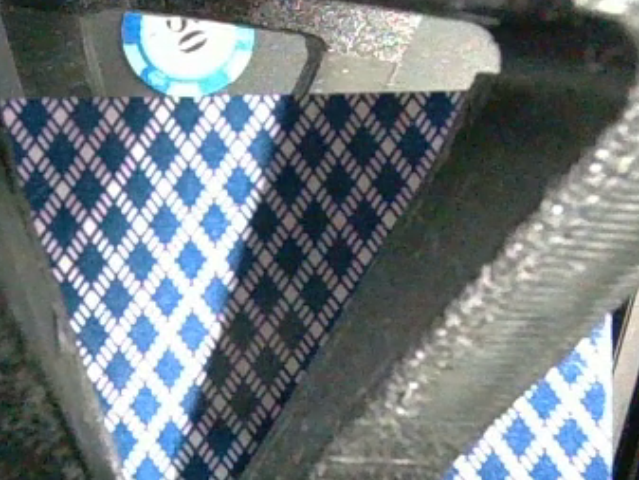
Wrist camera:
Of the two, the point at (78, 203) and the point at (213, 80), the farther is the point at (213, 80).
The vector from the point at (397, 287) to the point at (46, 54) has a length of 7.0 centimeters.
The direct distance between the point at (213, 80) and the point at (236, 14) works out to 11.9 centimeters.
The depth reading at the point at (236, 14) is 10.5 centimeters.
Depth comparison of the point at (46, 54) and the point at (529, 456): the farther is the point at (46, 54).
